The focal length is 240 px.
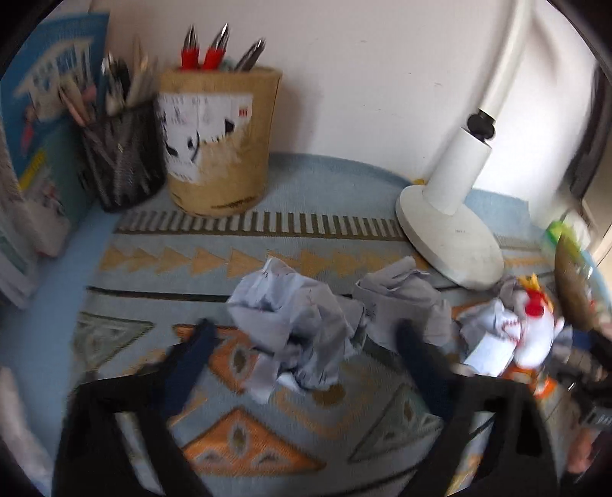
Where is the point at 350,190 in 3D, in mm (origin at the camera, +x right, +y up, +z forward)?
(51, 71, 247)

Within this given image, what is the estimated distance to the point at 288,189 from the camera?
22.9 cm

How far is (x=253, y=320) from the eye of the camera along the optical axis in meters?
0.102

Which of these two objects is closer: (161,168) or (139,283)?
(139,283)

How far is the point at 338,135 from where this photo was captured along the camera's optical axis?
0.238 metres

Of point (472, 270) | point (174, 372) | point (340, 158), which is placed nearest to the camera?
point (174, 372)

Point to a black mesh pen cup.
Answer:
(122,161)

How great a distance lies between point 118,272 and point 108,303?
27 mm

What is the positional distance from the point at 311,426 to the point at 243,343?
0.061 meters

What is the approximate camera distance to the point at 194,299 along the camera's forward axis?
5.39 inches

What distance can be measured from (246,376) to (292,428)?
0.038m

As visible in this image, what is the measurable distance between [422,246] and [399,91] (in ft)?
0.558

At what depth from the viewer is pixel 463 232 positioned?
221mm

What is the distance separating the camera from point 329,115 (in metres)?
0.219

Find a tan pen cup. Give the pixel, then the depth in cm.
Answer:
(218, 141), 13.7 cm

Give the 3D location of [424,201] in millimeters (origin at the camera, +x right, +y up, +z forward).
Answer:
(139, 62, 241)

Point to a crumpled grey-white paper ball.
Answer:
[295, 320]

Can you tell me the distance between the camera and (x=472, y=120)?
163 millimetres

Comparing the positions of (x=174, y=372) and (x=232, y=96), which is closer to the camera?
(x=174, y=372)

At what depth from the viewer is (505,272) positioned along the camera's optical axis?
0.220 meters
